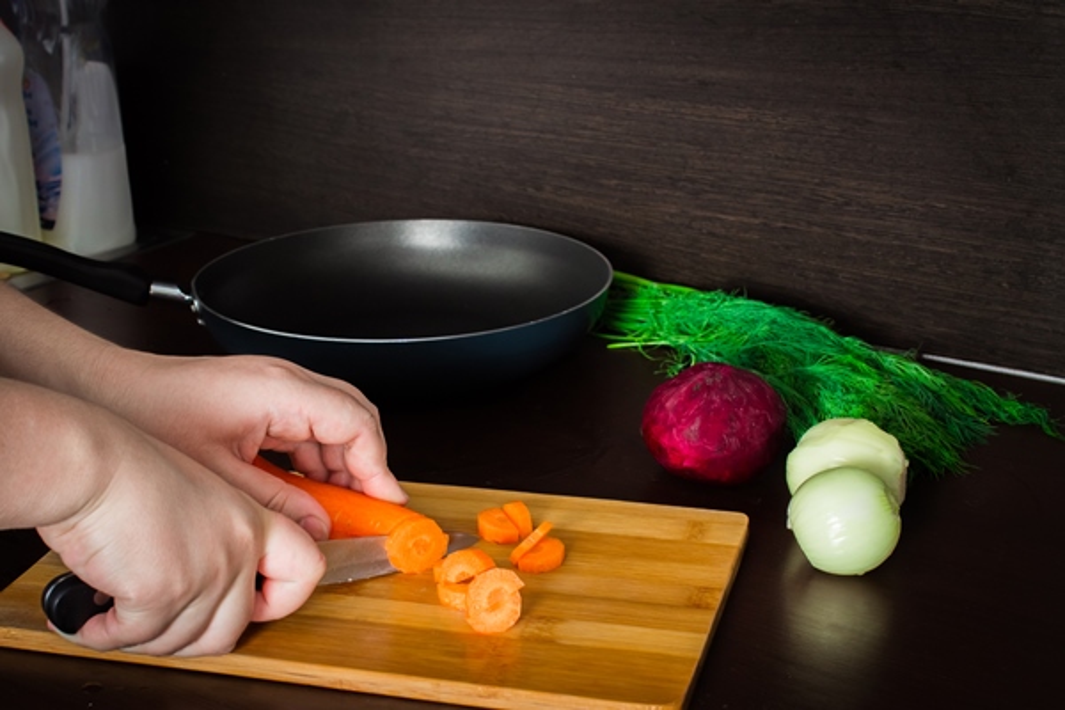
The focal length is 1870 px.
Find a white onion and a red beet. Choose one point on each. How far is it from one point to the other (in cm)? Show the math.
White onion: pixel (849, 453), depth ≈ 103.2 cm
Red beet: pixel (714, 423), depth ≈ 107.0 cm
Gap across the image ≈ 7.2 cm
Depth gap = 107.0 - 103.2 = 3.8 cm
Distance = √(gap across the image² + depth gap²) = √(7.2² + 3.8²) = 8.1 cm
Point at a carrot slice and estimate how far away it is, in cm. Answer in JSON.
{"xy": [494, 600], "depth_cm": 93.2}
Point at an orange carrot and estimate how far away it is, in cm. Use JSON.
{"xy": [373, 520], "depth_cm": 100.0}
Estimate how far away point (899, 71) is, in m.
1.238
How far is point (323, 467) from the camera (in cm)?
104.5
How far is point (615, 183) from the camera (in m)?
1.385
